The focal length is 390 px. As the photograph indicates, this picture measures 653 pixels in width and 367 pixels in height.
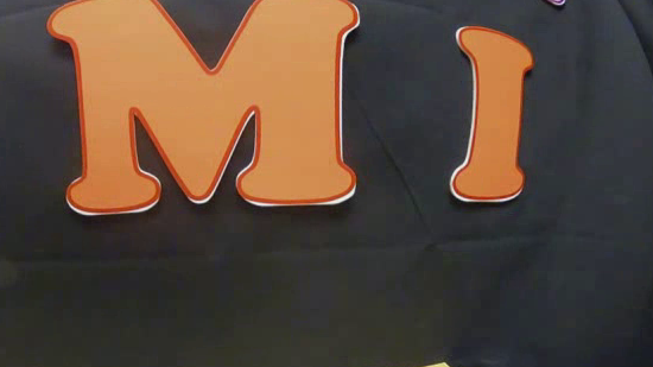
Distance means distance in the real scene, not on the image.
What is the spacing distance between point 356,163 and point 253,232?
17.2 cm

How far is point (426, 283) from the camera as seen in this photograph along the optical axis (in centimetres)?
60.1

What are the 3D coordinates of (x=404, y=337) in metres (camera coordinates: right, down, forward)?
(0.156, 0.297, 0.625)

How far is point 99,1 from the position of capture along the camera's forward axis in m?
0.354

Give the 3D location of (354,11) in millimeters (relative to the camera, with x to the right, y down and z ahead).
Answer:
(56, -257, 460)

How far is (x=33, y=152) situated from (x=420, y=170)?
1.692ft

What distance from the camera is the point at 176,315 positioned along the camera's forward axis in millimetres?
479

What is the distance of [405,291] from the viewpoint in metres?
0.592

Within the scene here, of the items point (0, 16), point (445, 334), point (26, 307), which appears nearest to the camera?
point (0, 16)

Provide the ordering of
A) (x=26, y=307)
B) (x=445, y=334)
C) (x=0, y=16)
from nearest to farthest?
(x=0, y=16)
(x=26, y=307)
(x=445, y=334)

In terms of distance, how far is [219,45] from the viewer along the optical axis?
1.368 ft

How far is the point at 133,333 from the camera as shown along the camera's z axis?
0.465 metres

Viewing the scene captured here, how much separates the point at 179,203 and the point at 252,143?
12.4 cm

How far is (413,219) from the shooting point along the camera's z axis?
1.828 ft

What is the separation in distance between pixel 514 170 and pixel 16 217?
0.760 metres

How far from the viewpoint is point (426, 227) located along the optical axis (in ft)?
1.868

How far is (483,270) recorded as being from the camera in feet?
2.088

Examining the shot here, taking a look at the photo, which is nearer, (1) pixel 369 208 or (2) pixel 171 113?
(2) pixel 171 113

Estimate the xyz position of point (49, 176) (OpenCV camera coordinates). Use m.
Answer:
(-0.332, -0.024, 0.376)

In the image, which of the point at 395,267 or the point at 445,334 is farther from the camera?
the point at 445,334

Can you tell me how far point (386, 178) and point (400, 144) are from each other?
57mm

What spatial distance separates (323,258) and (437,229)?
0.625 feet

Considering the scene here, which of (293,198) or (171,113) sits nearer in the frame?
(171,113)
